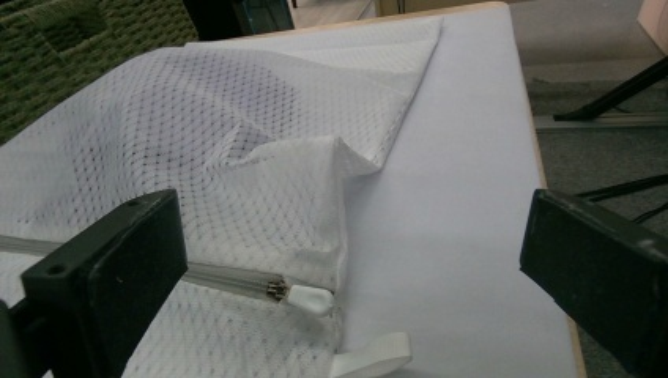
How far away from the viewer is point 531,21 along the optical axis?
6.012ft

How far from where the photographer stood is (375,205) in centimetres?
20.8

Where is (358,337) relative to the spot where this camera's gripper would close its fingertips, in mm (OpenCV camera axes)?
(2, 60, 41)

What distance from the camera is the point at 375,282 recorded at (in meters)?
0.170

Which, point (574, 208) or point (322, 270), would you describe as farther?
point (322, 270)

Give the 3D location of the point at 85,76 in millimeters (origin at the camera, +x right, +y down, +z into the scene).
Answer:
(-301, -136, 413)

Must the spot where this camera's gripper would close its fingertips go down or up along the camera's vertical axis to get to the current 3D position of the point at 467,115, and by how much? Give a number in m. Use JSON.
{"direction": "up", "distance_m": 0.060}

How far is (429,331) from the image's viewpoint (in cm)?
14.7

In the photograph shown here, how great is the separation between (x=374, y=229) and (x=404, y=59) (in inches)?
8.50

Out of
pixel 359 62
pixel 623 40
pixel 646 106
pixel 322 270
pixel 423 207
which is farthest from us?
pixel 623 40

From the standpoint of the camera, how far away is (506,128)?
0.232 meters

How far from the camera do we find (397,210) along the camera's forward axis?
201 mm

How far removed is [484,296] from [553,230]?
0.276 feet

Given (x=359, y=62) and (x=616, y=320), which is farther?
(x=359, y=62)

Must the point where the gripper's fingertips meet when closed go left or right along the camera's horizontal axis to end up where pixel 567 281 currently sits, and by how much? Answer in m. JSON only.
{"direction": "right", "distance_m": 0.044}

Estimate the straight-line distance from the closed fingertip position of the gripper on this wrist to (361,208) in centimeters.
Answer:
9.8

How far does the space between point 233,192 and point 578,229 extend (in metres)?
0.169

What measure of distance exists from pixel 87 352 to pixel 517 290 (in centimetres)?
15.5

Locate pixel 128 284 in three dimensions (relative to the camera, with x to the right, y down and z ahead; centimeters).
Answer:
(-4.1, 1.9, 6.7)

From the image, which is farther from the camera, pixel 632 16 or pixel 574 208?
pixel 632 16

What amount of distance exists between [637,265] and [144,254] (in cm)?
9.6

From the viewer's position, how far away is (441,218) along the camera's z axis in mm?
190

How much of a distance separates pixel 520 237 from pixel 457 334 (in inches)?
2.41

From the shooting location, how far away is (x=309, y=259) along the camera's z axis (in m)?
0.176

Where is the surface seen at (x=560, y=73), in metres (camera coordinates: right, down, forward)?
(0.942, -0.479, 1.412)

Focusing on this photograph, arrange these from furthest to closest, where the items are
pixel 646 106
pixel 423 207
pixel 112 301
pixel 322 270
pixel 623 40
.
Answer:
pixel 623 40 > pixel 646 106 > pixel 423 207 > pixel 322 270 > pixel 112 301

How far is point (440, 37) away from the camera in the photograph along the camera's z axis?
363 mm
